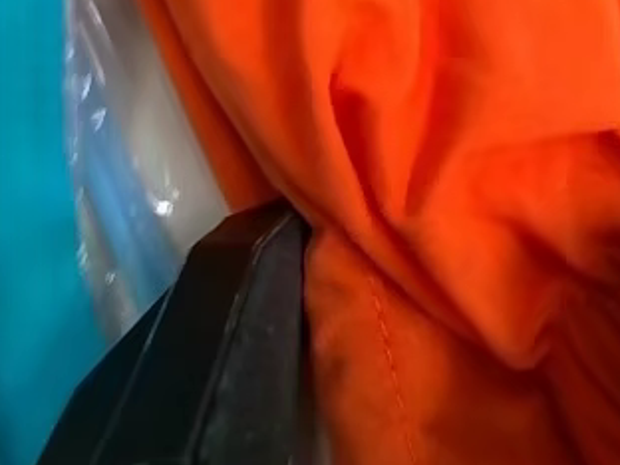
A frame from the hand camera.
Input: What's the depth to point (364, 318)? (in cm) Answer in JSON.
Output: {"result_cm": 9.5}
Input: How much distance separates the camera from point (38, 201)? (in cm) Answer in JSON.
Output: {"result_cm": 8.7}
Input: Estimate depth: point (34, 74). (in cm) Answer in JSON.
Output: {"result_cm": 8.7}
Input: Estimate how far point (557, 28) lies from point (601, 253) in the physical scene. (in cm) Answer in JSON.
Output: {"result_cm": 2.8}
Input: Would point (601, 253) be more than 20 cm from the camera in this shot? Answer in JSON.
Output: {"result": false}
